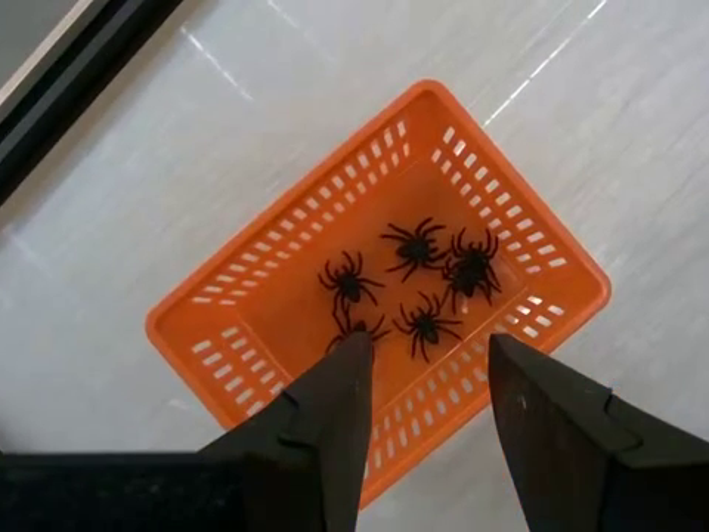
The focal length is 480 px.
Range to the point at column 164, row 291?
Roughly 10.0 inches
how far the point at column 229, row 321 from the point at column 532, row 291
Roughly 5.8 inches
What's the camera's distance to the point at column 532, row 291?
Roughly 8.8 inches
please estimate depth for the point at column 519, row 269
Roughly 8.9 inches
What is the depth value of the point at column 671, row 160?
Roughly 8.9 inches
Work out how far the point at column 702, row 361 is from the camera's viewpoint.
Roughly 8.8 inches
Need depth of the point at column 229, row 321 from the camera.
Roughly 9.3 inches
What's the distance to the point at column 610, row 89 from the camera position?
Roughly 9.0 inches
